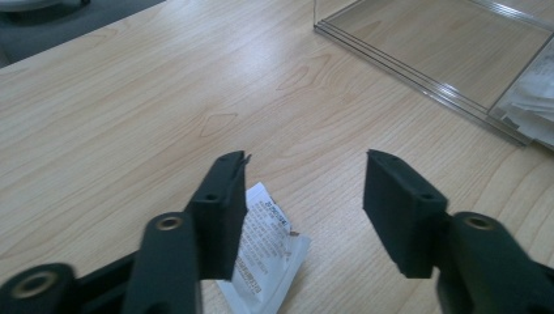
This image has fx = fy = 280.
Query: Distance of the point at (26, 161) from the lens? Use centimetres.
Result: approx. 19 centimetres
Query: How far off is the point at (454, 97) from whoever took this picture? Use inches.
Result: approx. 8 inches
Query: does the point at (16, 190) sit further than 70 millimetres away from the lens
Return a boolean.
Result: true
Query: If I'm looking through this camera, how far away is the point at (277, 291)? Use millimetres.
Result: approx. 133 millimetres
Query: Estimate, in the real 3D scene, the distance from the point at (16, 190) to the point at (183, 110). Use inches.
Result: approx. 4 inches
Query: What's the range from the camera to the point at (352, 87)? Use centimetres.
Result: approx. 22 centimetres
